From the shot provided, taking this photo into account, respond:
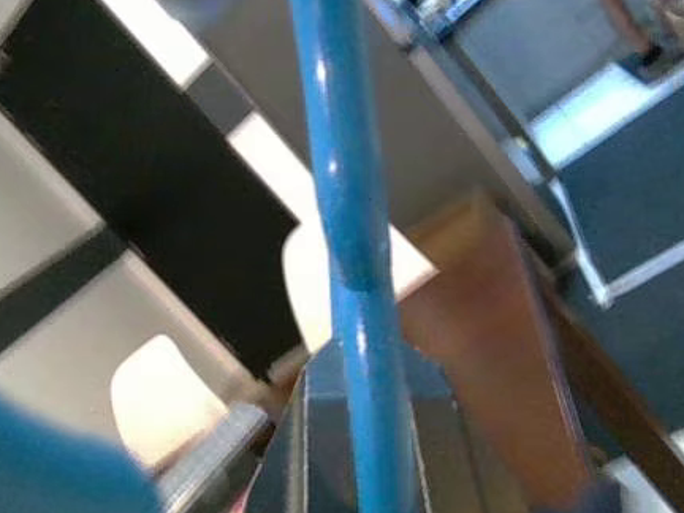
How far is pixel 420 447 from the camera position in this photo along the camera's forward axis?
7.5cm

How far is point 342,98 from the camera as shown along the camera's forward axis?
6.1 cm

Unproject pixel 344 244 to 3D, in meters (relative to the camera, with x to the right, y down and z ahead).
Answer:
(0.000, -0.001, 0.062)

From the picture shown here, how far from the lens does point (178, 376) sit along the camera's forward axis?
1208 millimetres

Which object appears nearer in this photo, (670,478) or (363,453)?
(363,453)

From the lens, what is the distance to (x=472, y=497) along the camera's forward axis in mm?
71

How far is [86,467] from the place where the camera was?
0.271 feet

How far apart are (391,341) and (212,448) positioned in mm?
538

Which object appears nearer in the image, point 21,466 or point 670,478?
point 21,466

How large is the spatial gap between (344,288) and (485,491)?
2.9 cm

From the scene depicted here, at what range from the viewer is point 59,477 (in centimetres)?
7.7

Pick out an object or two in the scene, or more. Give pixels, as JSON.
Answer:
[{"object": "blue wire", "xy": [342, 195]}]

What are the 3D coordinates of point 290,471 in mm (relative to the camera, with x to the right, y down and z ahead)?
(-6, 24, 72)

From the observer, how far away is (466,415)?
83 mm

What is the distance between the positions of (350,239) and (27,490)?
0.047m

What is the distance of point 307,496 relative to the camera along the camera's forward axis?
0.067 m
